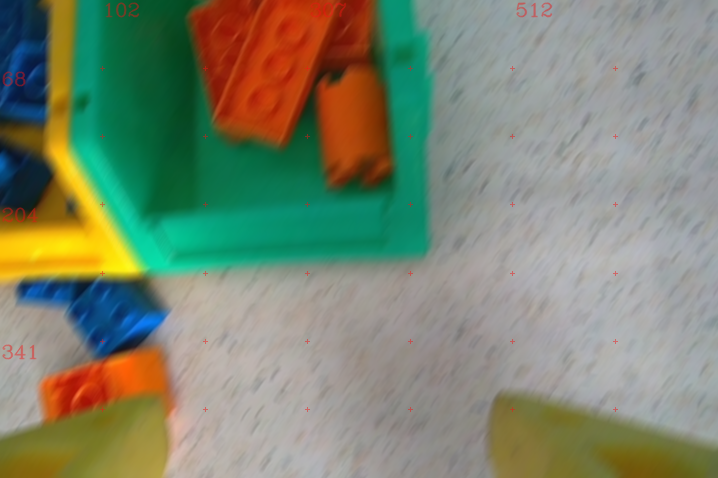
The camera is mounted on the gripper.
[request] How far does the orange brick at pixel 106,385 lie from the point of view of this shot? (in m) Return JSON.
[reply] {"value_m": 0.22}
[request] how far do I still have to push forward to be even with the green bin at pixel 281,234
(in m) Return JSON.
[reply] {"value_m": 0.10}
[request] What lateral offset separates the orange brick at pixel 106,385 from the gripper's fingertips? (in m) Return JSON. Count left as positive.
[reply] {"left_m": 0.10}
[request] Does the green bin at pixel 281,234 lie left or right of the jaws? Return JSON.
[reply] {"value": "left"}
